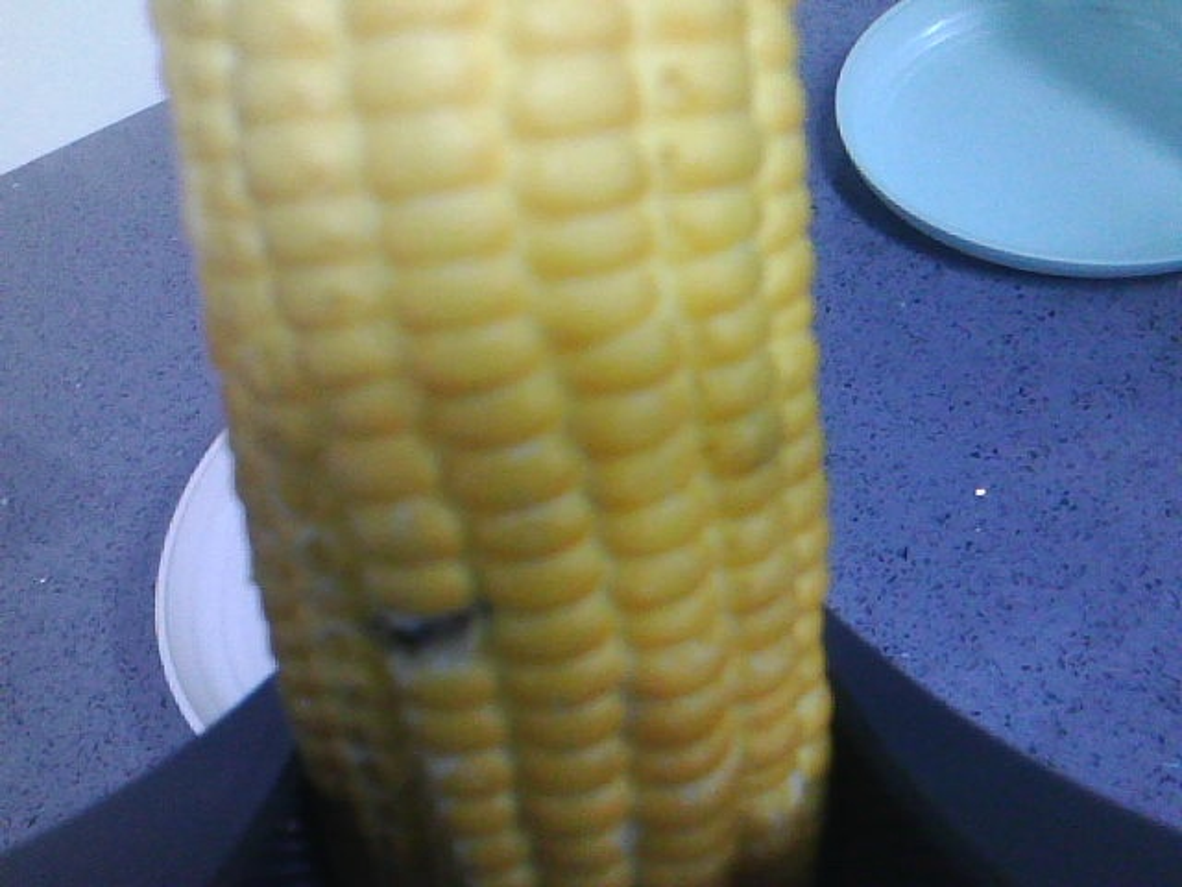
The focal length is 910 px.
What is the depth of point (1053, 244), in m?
0.357
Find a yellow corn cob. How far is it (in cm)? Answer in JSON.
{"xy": [499, 231], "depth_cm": 5.8}
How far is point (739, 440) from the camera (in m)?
0.067
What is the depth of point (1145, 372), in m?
0.324
